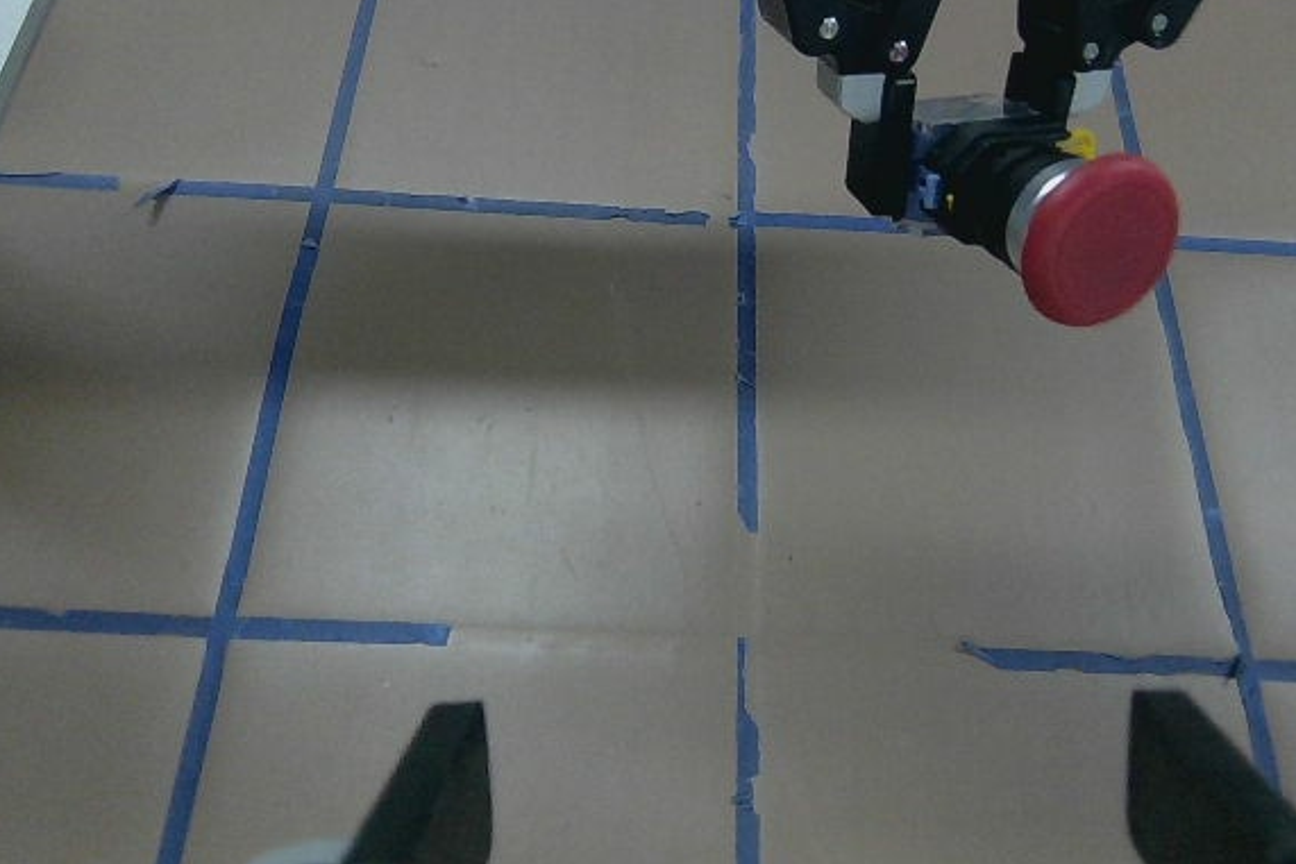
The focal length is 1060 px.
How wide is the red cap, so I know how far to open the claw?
4.6cm

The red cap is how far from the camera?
27.6cm

